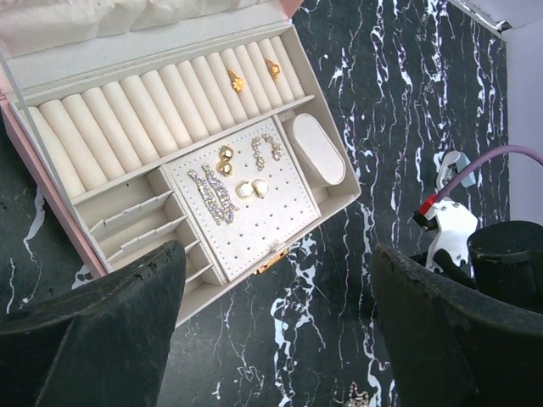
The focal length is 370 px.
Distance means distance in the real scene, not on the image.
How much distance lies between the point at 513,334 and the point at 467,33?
29.37 inches

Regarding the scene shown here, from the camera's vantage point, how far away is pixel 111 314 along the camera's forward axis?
0.086 m

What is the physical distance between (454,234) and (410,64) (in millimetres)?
300

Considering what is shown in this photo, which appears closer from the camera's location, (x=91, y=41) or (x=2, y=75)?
(x=2, y=75)

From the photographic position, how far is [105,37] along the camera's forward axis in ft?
0.772

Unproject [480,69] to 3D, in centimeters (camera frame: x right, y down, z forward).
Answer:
(38.7, -24.7, 66.3)

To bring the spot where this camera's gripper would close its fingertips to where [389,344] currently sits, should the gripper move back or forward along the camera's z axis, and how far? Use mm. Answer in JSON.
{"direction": "back", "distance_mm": 27}

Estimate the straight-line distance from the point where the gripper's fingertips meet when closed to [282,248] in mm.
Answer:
145

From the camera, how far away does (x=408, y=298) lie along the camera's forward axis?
10.4 cm

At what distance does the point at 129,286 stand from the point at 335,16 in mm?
468

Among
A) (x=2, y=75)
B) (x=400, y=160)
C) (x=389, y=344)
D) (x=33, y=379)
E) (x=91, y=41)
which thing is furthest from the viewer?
(x=400, y=160)

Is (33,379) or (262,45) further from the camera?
(262,45)

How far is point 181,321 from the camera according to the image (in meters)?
0.247

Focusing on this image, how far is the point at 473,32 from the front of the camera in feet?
2.163

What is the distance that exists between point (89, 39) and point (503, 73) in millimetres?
770

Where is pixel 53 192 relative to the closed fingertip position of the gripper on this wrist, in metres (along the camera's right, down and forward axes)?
(-0.129, -0.025, 0.068)

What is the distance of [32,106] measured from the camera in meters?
0.221

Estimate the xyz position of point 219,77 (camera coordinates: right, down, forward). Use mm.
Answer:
(-41, -100, 293)

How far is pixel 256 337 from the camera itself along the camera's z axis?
371 millimetres

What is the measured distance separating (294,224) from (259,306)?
114 millimetres

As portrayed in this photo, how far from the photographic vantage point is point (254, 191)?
0.292 meters

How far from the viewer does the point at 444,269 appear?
1.227ft

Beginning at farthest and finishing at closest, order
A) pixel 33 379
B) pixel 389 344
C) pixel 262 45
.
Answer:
pixel 262 45
pixel 389 344
pixel 33 379

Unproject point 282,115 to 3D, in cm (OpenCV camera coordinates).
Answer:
(1.0, -7.8, 32.9)

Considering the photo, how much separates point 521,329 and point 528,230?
267 mm

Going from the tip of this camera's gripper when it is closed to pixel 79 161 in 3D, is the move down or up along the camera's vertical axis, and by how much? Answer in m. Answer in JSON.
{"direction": "up", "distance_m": 0.045}

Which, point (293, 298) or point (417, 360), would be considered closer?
point (417, 360)
